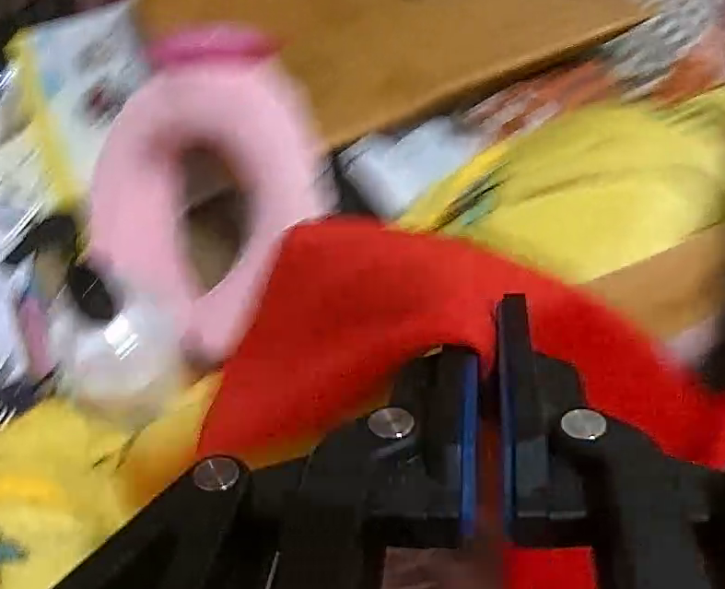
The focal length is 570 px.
Compare the depth of the spot at pixel (395, 469) and the spot at pixel (233, 34). Which is farther? Tell me briefly.
The spot at pixel (233, 34) lies farther out.
Checking: how far is the spot at pixel (519, 189) from the spot at pixel (233, 34) in centimeters? Tell me briefly.
Roughly 17.4 centimeters.
is the spot at pixel (56, 177) behind the spot at pixel (519, 189) depth-wise
Write 1 for yes and 0 for no.
1
What's the extra depth of the spot at pixel (686, 205) beyond the spot at pixel (559, 441) in centimeters? Tell me briefly.
Something like 16.3 centimeters.
Tell me how far into the scene the spot at pixel (22, 0) sits, measured from the camera. Answer in centimeters. Tell me briefly.
Maybe 94.5 centimeters.
